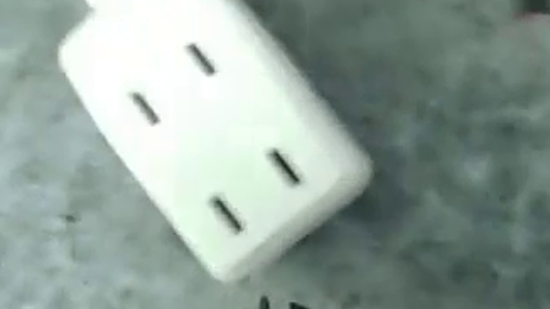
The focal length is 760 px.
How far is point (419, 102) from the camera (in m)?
0.134
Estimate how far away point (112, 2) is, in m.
0.122
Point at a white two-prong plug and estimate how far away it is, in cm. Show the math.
Position in the image: (196, 97)
Edge pixels: (123, 160), (276, 43)
Size in pixels = √((276 - 123)² + (160 - 43)²) = 193 px
Physical size ≈ 3.1 cm
Depth = focal length × physical size / size in pixels = 760 × 3.1 / 193 = 12.2 cm
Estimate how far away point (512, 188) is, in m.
0.133
